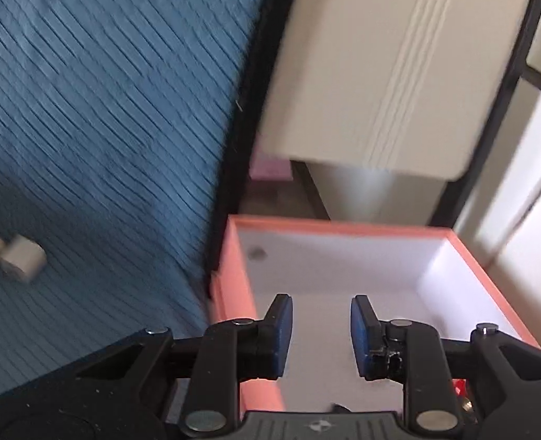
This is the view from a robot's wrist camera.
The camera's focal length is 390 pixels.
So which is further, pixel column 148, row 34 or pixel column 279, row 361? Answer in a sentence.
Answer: Comparing pixel column 279, row 361 and pixel column 148, row 34, the more distant object is pixel column 148, row 34.
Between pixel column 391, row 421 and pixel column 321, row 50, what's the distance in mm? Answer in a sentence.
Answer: The segment joining pixel column 391, row 421 and pixel column 321, row 50 has a length of 371 mm.
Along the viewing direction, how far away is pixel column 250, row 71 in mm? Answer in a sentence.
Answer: Pixel column 250, row 71 sits 359 mm from the camera.
